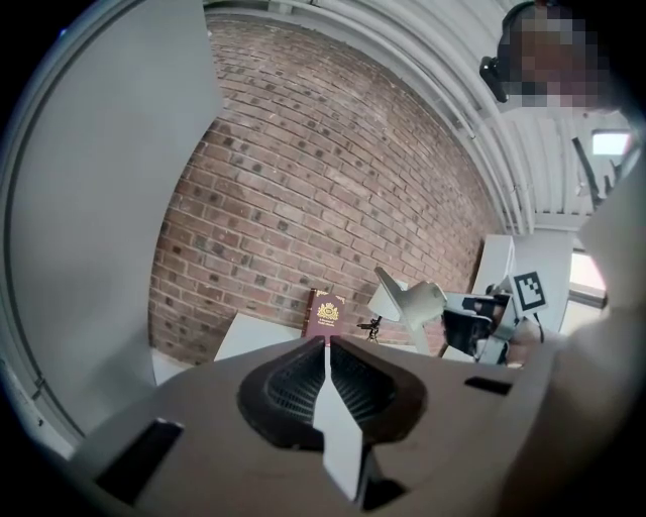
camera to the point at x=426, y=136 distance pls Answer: 74.7 centimetres, roughly.
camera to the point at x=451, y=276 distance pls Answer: 98.6 centimetres, roughly.
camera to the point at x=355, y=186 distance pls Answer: 64.8 centimetres, roughly.
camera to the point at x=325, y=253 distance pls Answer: 65.1 centimetres, roughly.
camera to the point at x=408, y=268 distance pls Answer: 81.3 centimetres, roughly.
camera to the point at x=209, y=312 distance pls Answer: 52.9 centimetres, roughly.
